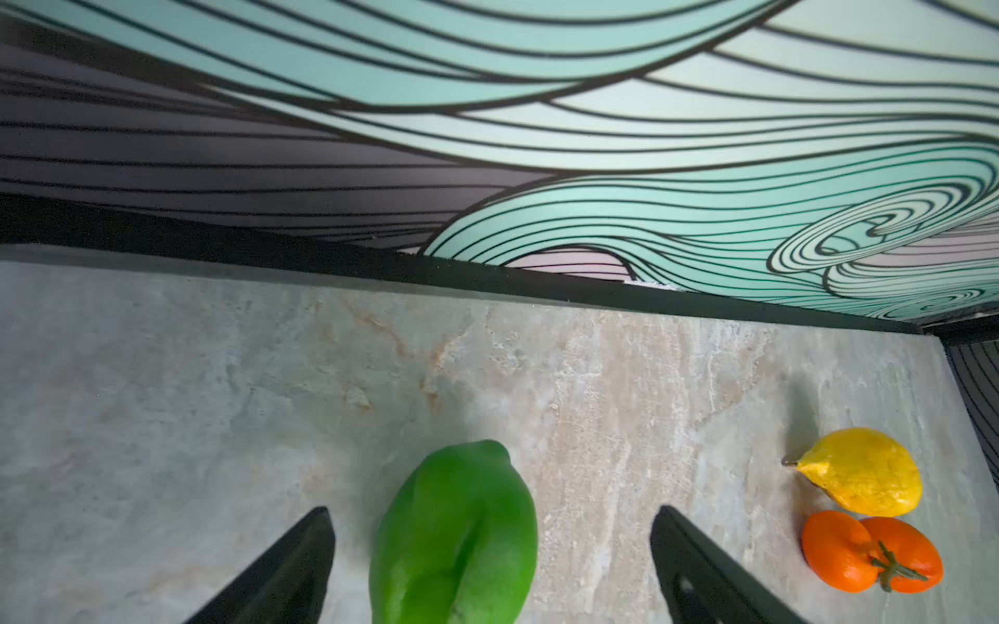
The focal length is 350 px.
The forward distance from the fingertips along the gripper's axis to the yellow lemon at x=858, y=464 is 101 millimetres.
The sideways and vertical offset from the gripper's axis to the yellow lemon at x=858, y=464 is 239 millimetres to the right and 95 millimetres down.
